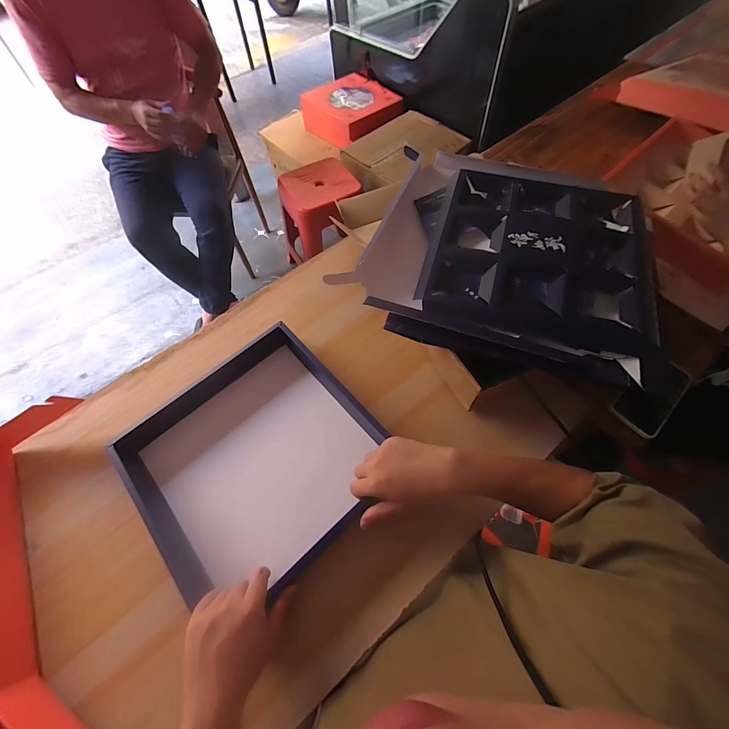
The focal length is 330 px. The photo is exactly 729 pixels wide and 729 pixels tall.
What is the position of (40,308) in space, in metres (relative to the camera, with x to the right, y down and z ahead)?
(-1.846, -0.319, 1.894)

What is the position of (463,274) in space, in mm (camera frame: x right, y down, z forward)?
(166, -149, 554)

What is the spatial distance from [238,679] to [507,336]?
53.9cm

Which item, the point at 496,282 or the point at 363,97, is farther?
the point at 363,97

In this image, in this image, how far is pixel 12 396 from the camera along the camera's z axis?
1634 mm

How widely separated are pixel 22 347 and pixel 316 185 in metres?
1.820

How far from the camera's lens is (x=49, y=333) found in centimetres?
183.0

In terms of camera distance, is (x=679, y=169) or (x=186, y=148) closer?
(x=679, y=169)

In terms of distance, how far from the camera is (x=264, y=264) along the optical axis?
2.014m

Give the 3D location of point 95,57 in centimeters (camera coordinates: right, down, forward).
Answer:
(-92.4, -105.5, 114.1)

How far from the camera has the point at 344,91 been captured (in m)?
1.895

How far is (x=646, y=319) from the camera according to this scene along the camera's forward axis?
19.30 inches

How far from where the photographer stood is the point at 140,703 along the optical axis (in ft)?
1.390

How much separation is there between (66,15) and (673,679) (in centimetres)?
191.8

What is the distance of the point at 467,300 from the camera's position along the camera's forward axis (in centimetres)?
53.4

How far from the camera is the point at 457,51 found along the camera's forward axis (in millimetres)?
1666

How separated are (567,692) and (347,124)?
2028 millimetres

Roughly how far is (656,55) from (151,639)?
206.3cm

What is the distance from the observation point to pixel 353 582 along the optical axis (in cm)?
45.9

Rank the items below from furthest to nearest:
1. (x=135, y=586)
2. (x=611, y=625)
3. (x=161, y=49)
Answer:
(x=161, y=49) → (x=135, y=586) → (x=611, y=625)

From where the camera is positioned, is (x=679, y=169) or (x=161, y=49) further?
(x=161, y=49)

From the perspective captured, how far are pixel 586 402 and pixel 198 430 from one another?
27.69 inches

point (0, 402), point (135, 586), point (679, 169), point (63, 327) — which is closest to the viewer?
point (135, 586)
